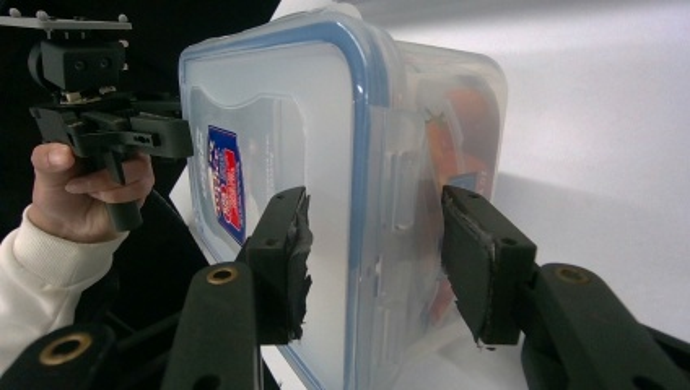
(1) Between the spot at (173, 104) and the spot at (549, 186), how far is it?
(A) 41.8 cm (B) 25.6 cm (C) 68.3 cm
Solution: B
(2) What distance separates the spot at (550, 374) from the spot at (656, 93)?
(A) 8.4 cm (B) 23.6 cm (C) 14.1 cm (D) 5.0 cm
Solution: C
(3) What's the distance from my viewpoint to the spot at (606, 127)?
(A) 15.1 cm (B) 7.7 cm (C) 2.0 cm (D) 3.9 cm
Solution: A
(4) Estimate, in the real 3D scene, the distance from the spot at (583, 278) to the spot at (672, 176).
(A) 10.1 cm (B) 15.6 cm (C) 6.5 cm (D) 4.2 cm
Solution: A
